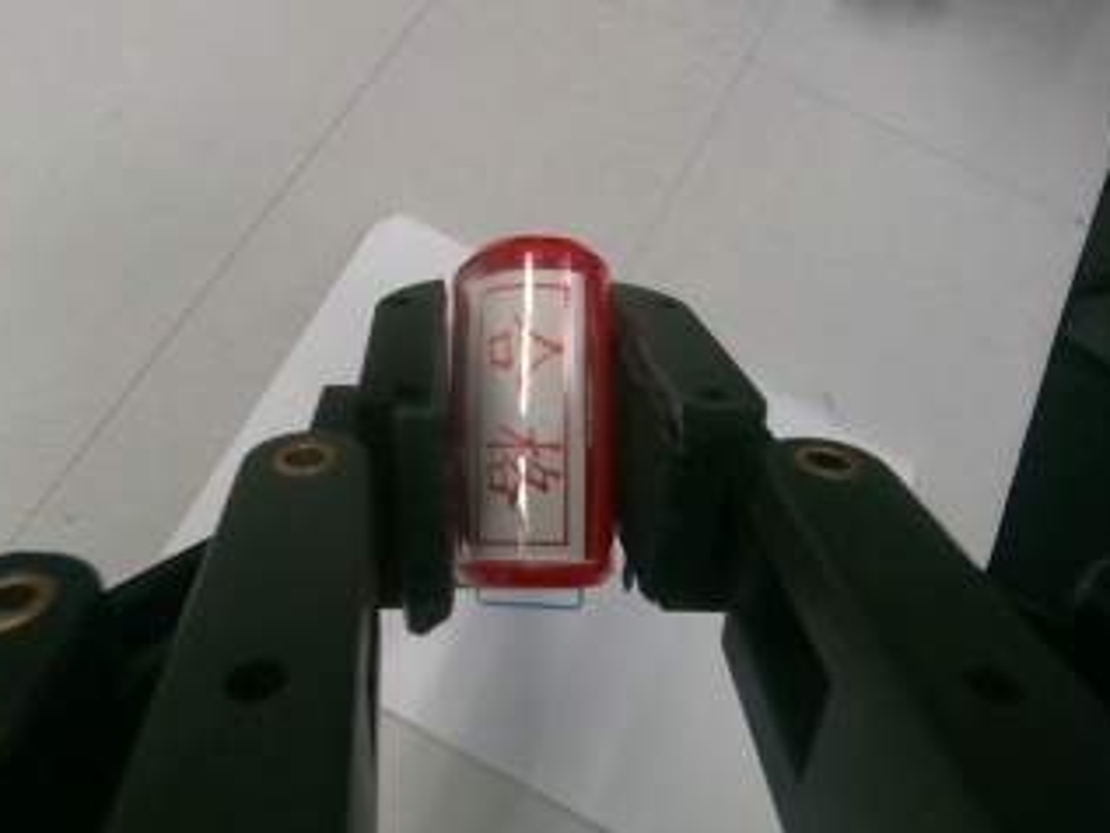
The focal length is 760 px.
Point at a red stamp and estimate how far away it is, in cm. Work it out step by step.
Location: (526, 421)
Endpoints: (532, 236), (532, 586)
Size in the image = 586 − 236 = 350 px
Real size ≈ 4.8 cm
Distance = focal length × real size / size in the image = 760 × 4.8 / 350 = 10.4 cm
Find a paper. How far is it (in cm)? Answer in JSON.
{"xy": [642, 701], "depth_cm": 16.6}
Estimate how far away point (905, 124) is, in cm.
22.7
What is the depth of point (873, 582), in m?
0.062
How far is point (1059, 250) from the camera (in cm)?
21.5
